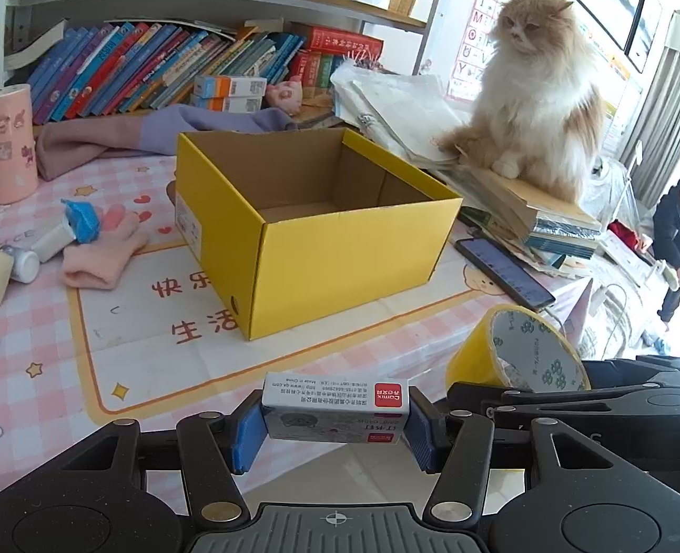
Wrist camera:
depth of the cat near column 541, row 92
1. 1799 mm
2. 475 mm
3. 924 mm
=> 2
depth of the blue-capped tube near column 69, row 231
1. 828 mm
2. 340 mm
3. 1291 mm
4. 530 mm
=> 2
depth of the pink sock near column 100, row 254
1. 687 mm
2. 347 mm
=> 2
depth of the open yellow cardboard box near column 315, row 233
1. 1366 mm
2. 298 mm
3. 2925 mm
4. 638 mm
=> 2
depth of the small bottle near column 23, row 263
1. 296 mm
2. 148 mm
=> 1
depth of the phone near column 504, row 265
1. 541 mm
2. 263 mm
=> 1
